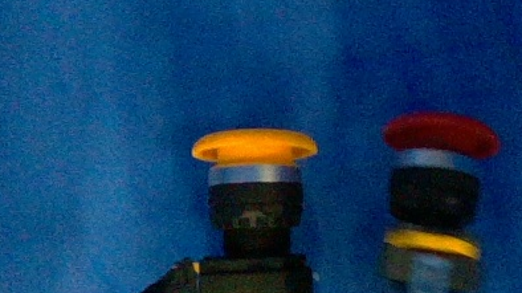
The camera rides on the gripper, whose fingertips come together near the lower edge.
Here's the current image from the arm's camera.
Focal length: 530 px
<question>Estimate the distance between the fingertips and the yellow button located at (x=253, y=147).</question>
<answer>about 3.0 in</answer>
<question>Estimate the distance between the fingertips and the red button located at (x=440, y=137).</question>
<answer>about 3.3 in</answer>
